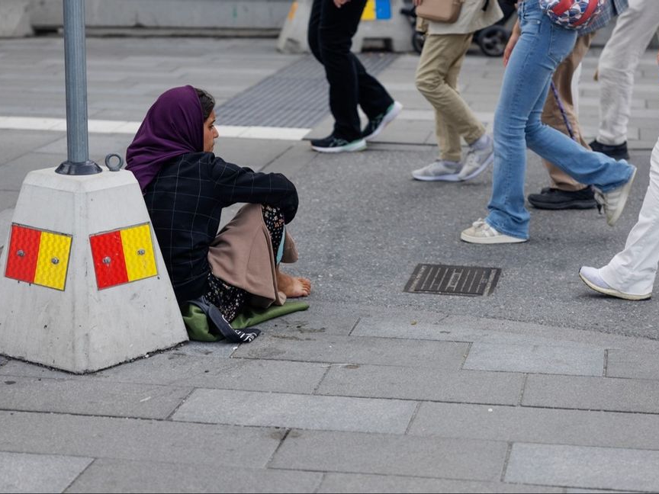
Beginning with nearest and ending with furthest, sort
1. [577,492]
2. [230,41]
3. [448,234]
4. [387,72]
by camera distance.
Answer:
[577,492]
[448,234]
[387,72]
[230,41]

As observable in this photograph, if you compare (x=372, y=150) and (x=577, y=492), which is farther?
(x=372, y=150)

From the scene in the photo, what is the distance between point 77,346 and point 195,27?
963cm

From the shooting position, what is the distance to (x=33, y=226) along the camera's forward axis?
4136 millimetres

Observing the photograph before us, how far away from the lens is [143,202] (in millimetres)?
4185

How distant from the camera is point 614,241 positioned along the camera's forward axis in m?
5.78

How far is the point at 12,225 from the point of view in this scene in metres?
4.22

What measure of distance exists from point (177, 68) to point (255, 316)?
700cm

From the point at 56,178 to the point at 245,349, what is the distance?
36.1 inches

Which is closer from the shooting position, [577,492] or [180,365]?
[577,492]

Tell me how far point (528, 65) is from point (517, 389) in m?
1.98

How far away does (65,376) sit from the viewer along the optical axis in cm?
411

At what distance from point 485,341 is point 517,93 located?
1.52m

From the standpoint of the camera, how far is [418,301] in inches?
194

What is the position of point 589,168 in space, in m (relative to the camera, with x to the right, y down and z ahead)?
(1.23, -0.37, 5.61)

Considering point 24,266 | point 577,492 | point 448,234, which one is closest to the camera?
point 577,492

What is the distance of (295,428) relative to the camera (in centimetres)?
367

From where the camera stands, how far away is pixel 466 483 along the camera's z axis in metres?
3.26

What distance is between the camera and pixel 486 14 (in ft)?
21.3

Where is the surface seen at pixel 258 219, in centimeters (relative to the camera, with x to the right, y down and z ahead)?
(-27, -11, 454)

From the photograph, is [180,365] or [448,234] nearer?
[180,365]

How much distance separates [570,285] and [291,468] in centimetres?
212

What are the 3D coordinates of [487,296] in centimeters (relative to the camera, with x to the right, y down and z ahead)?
(66, 21, 498)
